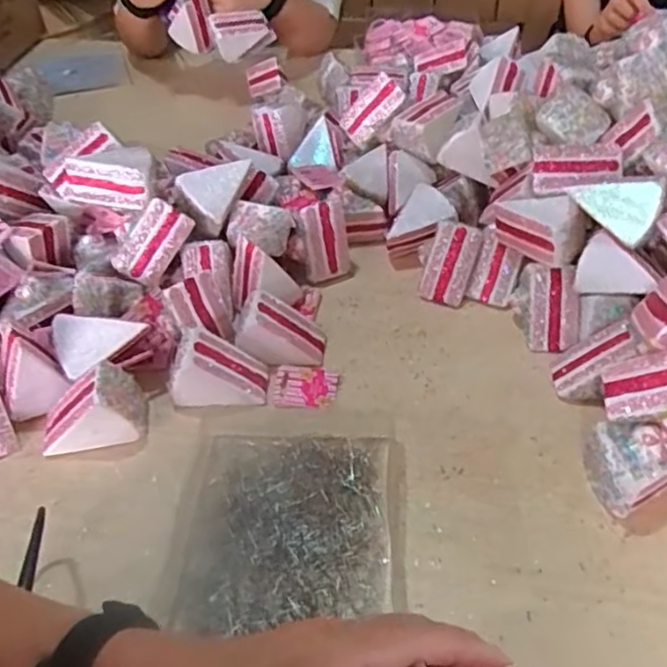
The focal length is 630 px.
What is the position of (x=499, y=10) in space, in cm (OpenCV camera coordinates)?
(64.4, -125.2, 242.4)

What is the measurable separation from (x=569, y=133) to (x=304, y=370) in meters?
0.40

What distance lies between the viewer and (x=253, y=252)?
2.253 ft

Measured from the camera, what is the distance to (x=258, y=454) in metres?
0.60

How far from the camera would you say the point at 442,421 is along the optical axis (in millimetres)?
615

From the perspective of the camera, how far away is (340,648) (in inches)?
10.56

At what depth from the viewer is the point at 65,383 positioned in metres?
0.64

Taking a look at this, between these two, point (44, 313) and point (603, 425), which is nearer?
point (603, 425)

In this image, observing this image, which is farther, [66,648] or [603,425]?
[603,425]

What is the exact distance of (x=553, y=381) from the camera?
0.64 metres

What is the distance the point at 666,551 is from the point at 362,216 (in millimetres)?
497

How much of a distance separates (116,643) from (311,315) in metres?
0.47

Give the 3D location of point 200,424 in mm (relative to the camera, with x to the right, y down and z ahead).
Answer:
(-130, 89, 627)

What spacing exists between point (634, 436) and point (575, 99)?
15.83 inches

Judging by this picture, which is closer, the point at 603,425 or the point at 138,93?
the point at 603,425

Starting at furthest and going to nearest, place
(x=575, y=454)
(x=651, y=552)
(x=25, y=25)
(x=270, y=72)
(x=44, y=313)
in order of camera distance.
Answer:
(x=25, y=25) → (x=270, y=72) → (x=44, y=313) → (x=575, y=454) → (x=651, y=552)

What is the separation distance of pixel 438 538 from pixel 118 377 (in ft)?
1.08

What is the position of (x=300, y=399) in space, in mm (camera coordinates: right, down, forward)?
(-33, 67, 643)

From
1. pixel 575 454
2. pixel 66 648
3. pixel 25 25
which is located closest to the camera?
pixel 66 648

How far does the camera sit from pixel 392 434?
605mm

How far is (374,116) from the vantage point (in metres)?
0.87

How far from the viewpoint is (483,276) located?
74.2cm

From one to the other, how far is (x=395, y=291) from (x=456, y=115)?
264 mm
